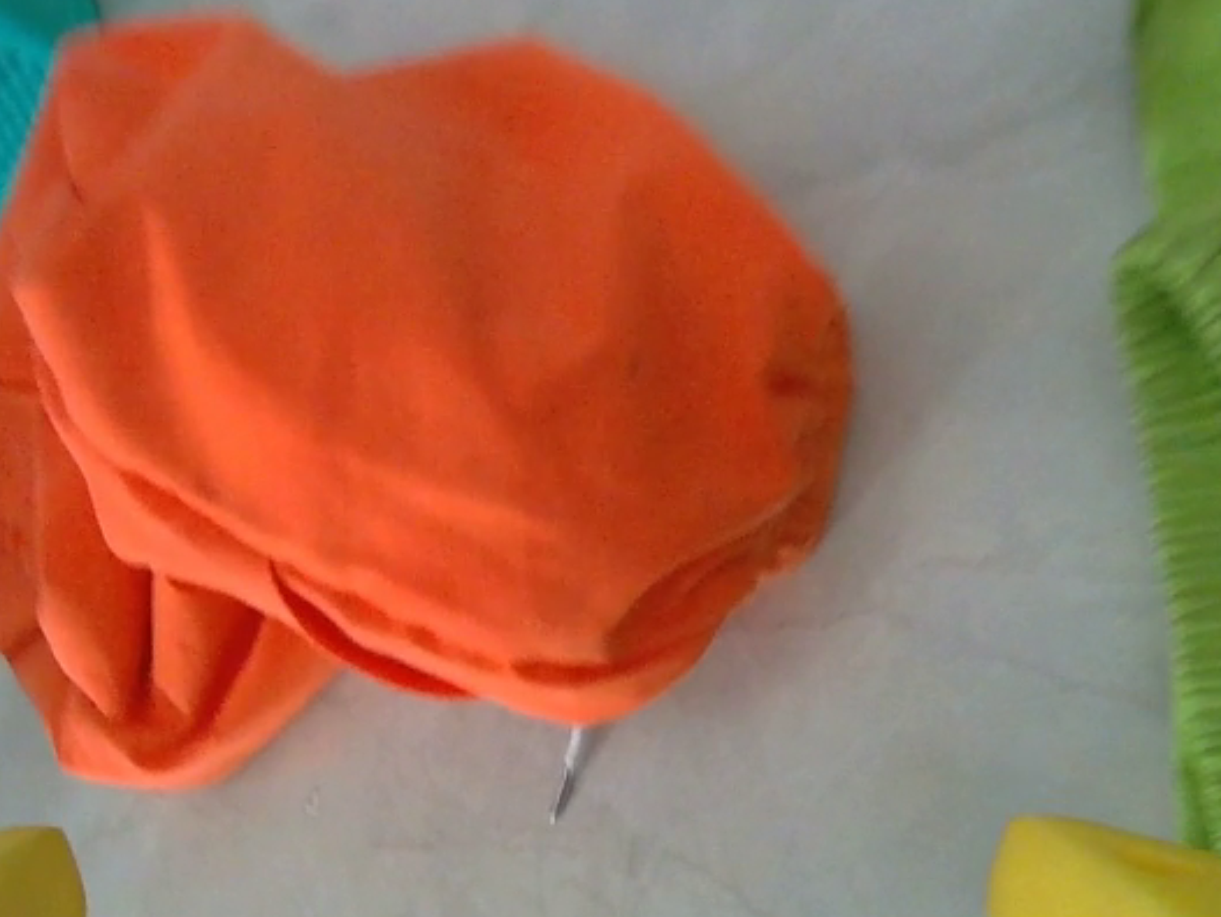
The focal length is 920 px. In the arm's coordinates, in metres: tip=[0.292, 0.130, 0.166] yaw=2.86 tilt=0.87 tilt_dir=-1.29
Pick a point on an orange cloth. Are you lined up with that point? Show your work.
Orange cloth: at (421, 374)
Spot straight below the gripper: (874, 798)
Gap right in the image ≈ -0.061 m
Gap up in the image ≈ 0.089 m
Image right, in the arm's axes = (cos(yaw), sin(yaw)) = (cos(2.86), sin(2.86)) = (-0.961, 0.278)
Image up, in the arm's axes = (-sin(yaw), cos(yaw)) = (-0.278, -0.961)
Move = gap right × image right + gap up × image up = -0.061 × (-0.961, 0.278) + 0.089 × (-0.278, -0.961) = (0.034, -0.102) m
New position = tip + move = (0.292, 0.130) + (0.034, -0.102) = (0.326, 0.028) m
Distance to move = √(0.034² + (-0.102)²) = 0.108 m
Lined up (within 0.02 m)? 0.108 ≥ 0.02, so no
